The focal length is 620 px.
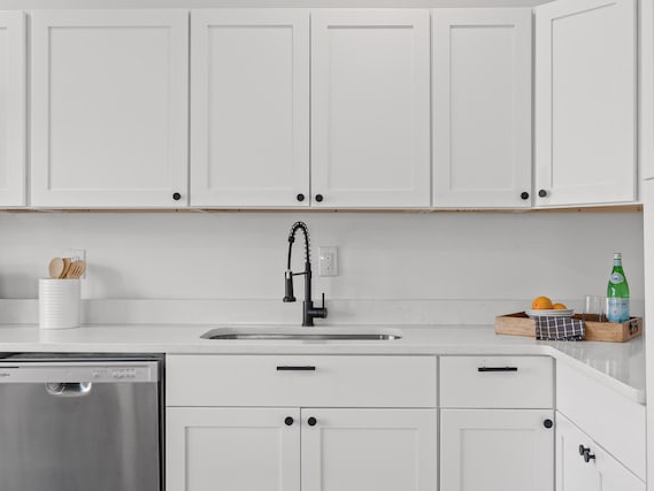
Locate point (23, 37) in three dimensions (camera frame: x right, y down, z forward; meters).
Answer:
(-1.13, -0.77, 2.32)

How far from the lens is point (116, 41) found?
231cm

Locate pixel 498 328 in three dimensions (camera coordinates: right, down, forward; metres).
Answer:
(0.63, 0.31, 2.28)

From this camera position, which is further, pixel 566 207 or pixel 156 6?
pixel 156 6

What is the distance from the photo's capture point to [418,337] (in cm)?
221

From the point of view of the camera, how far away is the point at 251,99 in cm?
229

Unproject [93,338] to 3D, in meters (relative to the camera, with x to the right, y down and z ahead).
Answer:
(-0.82, 0.33, 2.18)

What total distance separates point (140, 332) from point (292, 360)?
0.65 m

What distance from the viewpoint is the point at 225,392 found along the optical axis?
2.04 metres

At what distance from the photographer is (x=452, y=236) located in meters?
2.60

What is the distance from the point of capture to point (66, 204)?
91.6 inches

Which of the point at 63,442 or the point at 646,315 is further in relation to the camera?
the point at 63,442

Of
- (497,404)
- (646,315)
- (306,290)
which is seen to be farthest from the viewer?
(306,290)

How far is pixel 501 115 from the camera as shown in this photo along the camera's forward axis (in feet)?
7.38

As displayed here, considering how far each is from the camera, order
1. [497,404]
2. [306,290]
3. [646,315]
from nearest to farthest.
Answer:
[646,315] → [497,404] → [306,290]

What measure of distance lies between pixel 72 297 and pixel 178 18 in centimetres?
114

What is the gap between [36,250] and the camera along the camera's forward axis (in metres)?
2.68

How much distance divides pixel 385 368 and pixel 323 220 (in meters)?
0.82

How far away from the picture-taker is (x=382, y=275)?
2.62 metres

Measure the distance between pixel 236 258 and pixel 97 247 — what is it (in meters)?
0.60

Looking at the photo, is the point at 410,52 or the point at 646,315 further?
the point at 410,52

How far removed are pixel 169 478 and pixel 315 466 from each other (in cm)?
48

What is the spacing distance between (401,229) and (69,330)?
1.38m
